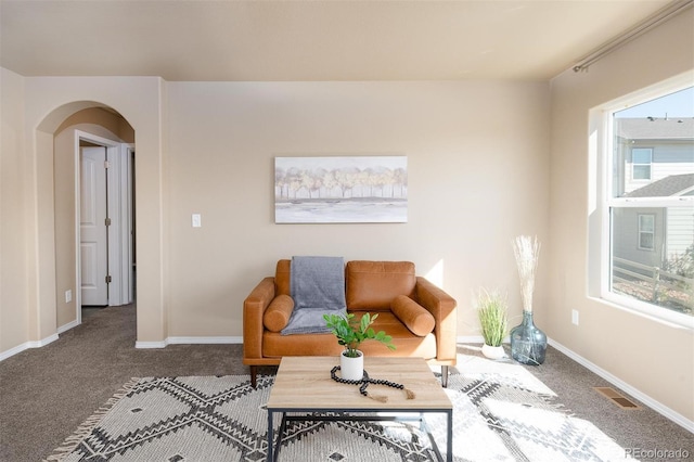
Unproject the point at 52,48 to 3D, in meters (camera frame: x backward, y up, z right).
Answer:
(-2.82, 1.40, -2.25)

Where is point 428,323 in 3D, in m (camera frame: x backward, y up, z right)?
(-2.63, -0.66, 0.59)

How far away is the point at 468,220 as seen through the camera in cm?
362

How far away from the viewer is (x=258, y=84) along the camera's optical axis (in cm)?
355

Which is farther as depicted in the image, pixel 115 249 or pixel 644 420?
pixel 115 249

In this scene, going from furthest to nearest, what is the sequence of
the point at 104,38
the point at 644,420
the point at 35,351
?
the point at 35,351 → the point at 104,38 → the point at 644,420

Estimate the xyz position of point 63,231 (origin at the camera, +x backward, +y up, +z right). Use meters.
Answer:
(-3.99, -0.01, -3.07)

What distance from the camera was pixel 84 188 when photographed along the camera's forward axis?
490cm

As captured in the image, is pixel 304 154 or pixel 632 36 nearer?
pixel 632 36

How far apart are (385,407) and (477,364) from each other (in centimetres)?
168

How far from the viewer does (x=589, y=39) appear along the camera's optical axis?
8.94 ft

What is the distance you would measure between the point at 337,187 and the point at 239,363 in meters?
1.80

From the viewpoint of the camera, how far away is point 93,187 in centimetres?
494

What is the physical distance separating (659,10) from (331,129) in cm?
249

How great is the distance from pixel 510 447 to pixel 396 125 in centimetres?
274

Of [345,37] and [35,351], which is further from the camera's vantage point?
[35,351]

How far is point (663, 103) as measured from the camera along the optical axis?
8.31 feet

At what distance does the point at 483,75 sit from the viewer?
3412mm

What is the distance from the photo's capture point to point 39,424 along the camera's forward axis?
220 cm

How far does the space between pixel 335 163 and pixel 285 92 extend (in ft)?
2.77

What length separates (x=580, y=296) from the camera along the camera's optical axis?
3.16 metres

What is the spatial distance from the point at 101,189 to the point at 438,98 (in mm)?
4470

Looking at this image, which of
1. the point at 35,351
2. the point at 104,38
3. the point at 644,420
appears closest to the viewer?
the point at 644,420
